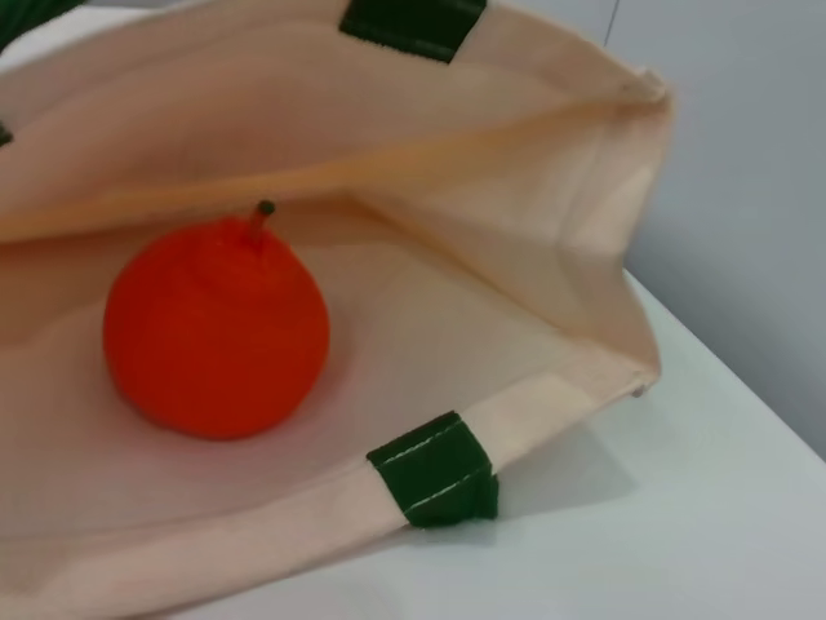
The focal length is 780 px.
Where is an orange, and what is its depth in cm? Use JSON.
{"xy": [216, 323], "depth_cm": 28.1}
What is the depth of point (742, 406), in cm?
36.6
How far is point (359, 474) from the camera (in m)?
0.29
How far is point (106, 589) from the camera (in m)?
0.24
